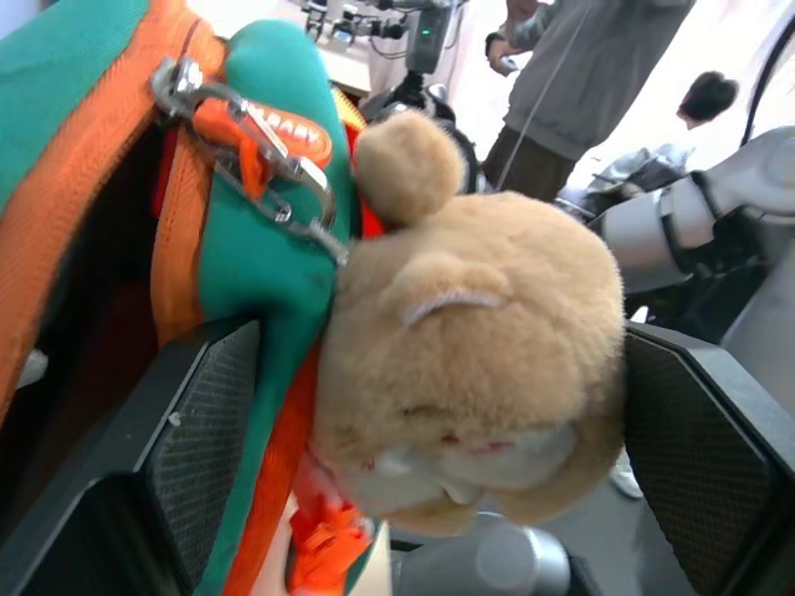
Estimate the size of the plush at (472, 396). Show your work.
Actual size ≈ 7.8 cm
Edges: (448, 533), (508, 192)
Size in pixels = √((508 − 448)² + (533 − 192)²) = 346 px
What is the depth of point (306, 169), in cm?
9.1
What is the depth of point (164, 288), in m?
0.09
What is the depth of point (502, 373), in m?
0.08
